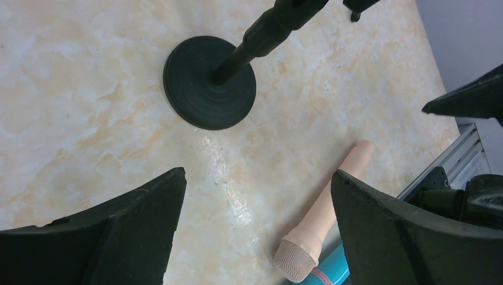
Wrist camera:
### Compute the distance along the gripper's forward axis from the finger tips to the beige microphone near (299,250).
0.4 in or so.

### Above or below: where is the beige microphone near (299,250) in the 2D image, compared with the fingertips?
The beige microphone near (299,250) appears below the fingertips in the 2D image.

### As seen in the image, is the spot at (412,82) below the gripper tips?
No.

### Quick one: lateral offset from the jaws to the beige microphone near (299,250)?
Roughly 1.9 in to the right.

